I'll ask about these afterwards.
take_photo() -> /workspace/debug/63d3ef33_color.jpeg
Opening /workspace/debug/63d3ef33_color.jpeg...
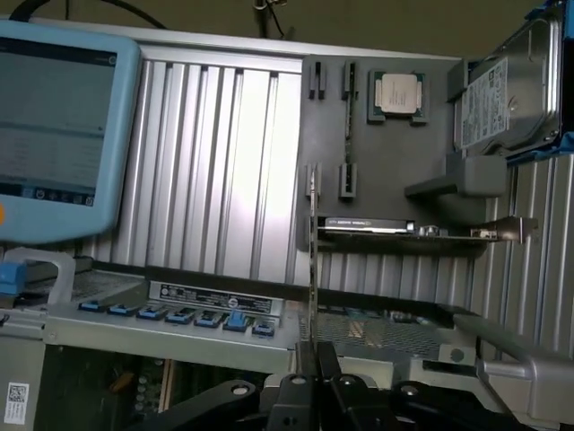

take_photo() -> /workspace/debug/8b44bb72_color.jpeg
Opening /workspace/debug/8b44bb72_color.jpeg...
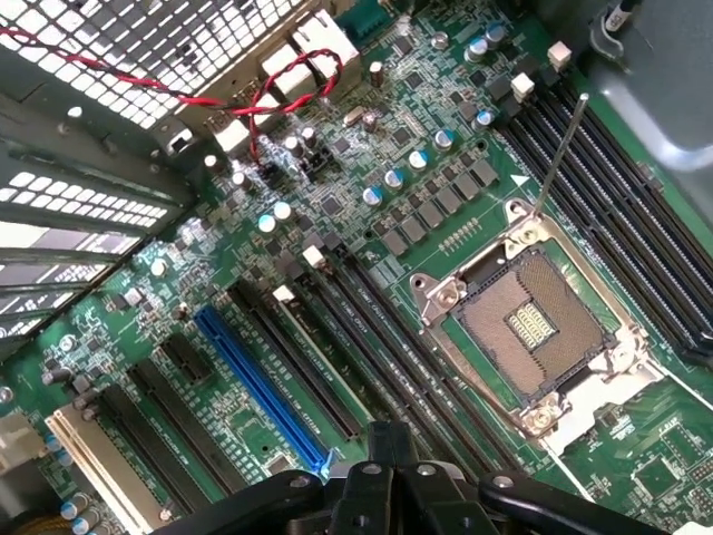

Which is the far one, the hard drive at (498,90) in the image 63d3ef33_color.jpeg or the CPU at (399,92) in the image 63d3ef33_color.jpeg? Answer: the CPU
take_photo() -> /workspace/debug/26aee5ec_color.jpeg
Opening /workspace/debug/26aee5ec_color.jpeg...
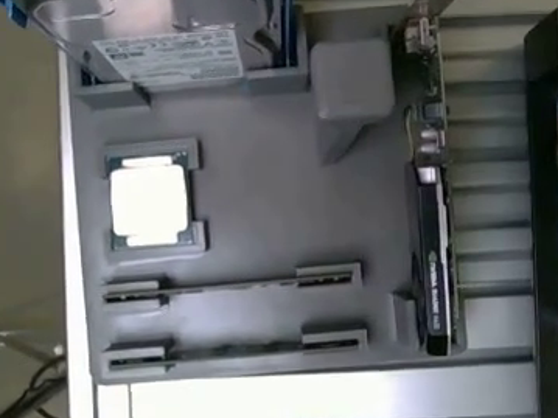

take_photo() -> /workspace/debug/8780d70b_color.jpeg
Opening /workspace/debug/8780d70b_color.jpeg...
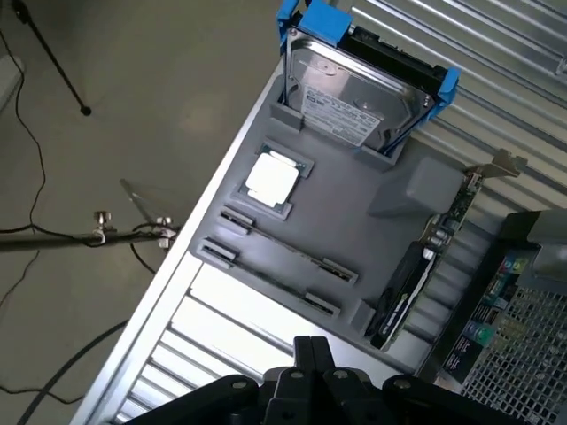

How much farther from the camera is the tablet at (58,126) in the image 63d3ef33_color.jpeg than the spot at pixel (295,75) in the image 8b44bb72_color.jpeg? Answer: 7.4 inches
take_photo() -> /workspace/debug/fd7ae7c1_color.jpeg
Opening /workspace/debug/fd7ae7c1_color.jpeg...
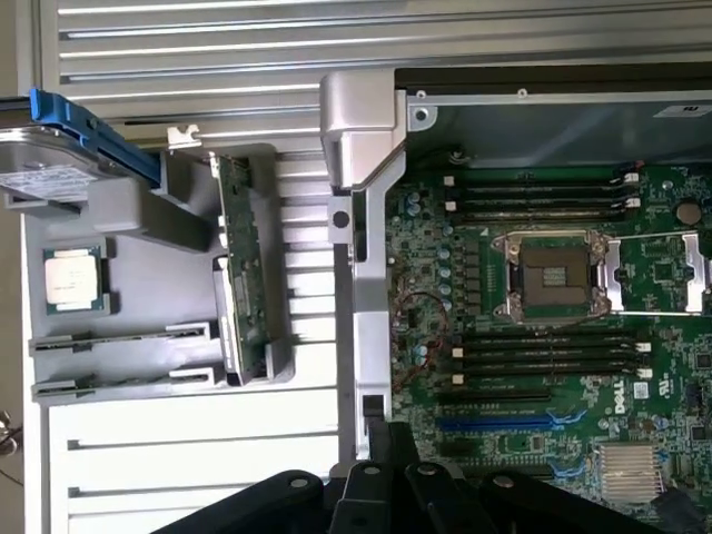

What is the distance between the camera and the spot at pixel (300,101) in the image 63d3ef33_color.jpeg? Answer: 15.4 inches
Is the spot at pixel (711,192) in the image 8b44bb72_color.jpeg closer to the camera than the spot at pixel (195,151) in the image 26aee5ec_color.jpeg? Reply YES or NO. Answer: YES
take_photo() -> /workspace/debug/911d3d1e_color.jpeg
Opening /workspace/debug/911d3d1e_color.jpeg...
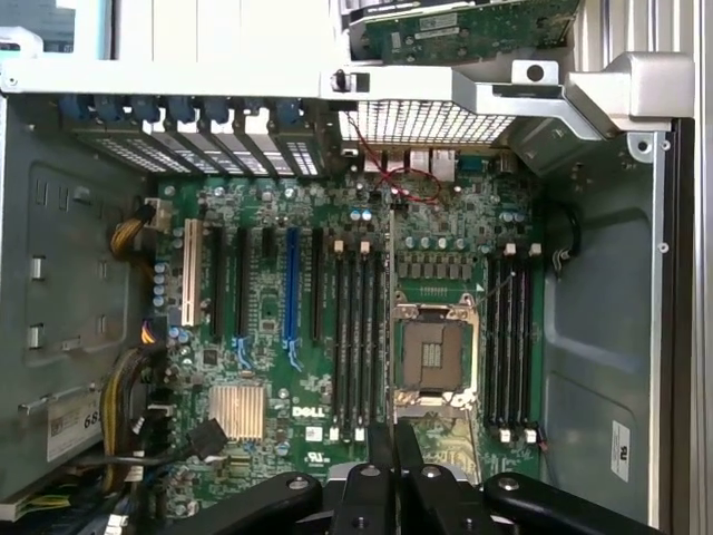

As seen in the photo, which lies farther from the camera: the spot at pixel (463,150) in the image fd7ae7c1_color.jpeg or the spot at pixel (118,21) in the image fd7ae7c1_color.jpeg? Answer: the spot at pixel (118,21) in the image fd7ae7c1_color.jpeg
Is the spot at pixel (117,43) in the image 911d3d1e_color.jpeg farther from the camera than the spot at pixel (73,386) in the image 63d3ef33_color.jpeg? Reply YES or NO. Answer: YES
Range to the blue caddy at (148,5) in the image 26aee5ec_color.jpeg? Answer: 9.2 inches
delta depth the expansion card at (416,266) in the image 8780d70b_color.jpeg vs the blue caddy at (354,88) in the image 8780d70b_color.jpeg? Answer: 1.6 inches
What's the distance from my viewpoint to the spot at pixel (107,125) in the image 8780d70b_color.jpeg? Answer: 48.0 inches
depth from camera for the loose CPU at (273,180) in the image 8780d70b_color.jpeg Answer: 13.3 inches
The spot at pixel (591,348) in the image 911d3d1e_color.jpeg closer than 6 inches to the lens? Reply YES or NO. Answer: NO
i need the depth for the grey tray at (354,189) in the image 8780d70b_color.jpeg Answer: 13.8 inches
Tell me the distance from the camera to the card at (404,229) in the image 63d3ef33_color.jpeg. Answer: 12.1 inches
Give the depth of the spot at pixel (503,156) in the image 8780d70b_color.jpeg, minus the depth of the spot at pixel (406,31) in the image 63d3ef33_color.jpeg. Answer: -40.5 inches
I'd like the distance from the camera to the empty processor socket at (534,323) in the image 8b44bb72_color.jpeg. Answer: 8.0 inches
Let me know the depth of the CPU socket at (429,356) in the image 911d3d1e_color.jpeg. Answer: 14.2 inches
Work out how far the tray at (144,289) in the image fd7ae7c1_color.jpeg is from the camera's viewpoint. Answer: 14.6 inches
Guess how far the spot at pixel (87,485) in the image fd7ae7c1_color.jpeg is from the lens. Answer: 14.6 inches
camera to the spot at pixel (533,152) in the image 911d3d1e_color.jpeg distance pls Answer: 11.4 inches
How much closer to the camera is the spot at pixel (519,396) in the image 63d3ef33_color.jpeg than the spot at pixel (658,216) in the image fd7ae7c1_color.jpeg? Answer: 5.6 inches
